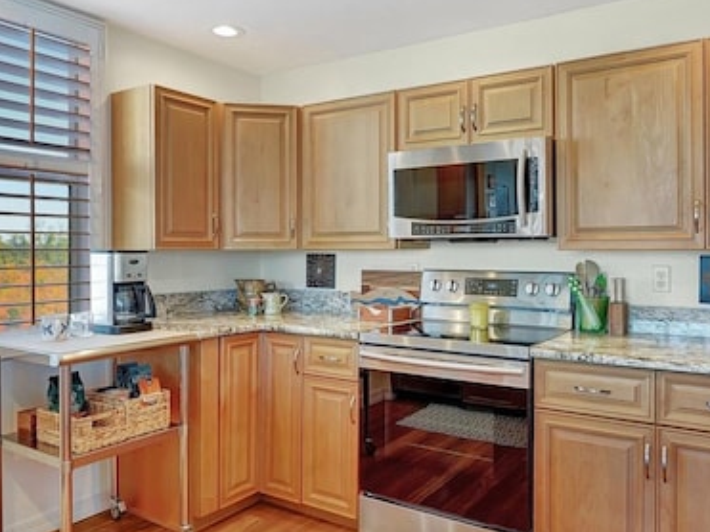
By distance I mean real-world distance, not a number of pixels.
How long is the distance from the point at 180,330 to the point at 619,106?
2.18 metres

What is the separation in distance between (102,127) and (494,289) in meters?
2.11

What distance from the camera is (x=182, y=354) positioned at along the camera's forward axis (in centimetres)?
280

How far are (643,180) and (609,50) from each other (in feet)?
2.35

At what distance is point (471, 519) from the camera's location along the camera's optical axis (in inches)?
95.3

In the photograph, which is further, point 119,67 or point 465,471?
point 119,67

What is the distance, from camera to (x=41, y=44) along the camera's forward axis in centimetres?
284

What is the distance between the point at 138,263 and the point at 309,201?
37.8 inches

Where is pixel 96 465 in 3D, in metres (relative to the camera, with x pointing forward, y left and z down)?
(3.09, 1.29, 1.00)

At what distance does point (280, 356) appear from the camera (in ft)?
9.97

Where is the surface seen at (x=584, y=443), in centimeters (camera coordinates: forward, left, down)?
(217, -86, 66)

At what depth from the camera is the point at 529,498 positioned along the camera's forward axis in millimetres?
2293

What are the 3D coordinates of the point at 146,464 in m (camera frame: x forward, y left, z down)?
(3.00, 1.01, 0.97)

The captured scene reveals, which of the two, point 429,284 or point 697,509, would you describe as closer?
point 697,509

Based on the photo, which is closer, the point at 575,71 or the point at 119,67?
the point at 575,71

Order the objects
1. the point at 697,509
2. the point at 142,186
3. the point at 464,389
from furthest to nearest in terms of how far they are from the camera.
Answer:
1. the point at 142,186
2. the point at 464,389
3. the point at 697,509

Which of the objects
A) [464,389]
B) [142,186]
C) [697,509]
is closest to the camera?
[697,509]

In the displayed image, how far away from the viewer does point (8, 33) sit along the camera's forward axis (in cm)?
274

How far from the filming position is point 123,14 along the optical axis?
117 inches

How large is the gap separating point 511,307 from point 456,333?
1.11 feet

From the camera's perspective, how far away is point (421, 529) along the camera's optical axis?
255 cm

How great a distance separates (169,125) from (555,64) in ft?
6.15

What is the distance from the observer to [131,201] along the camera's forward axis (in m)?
3.05
